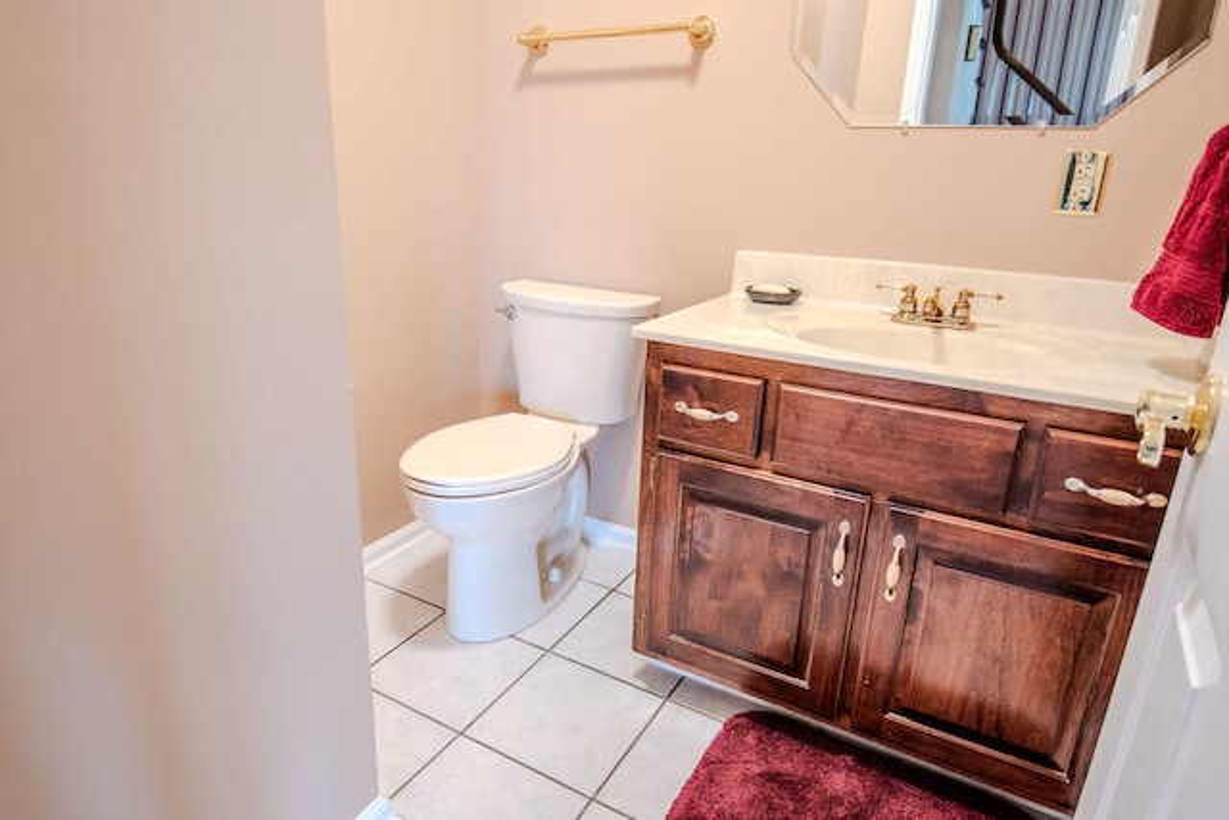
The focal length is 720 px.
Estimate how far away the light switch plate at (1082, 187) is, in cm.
141.5
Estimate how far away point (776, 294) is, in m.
1.654
